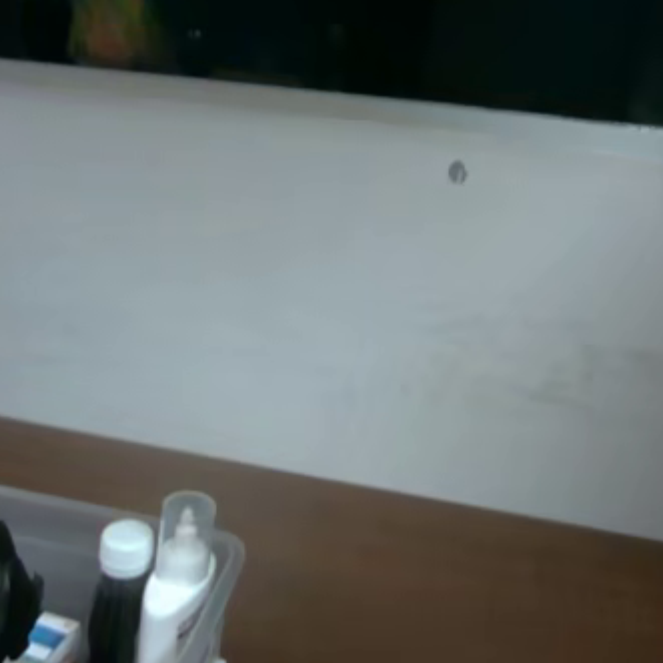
- How far ahead along the tool axis is the dark cylindrical bottle at x=129, y=533 from the TCP (centimeters)? A rough figure will do.
- 23 centimeters.
- Give the horizontal offset in the image from the fingertips to the dark cylindrical bottle at x=129, y=533. I need it in centimeters. A rough figure will do.
- Just about 12 centimeters to the left.
- Is the white bottle at x=179, y=587 beyond where the jaws end up after a 37 centimeters advance along their pointing direction?
- no
- does the gripper need to shift left to line up with the white bottle at x=179, y=587
- yes
- Would the jaws have to travel up or down in the wrist-cam image to be aimed directly at the white bottle at x=179, y=587?
- Needs to go down.
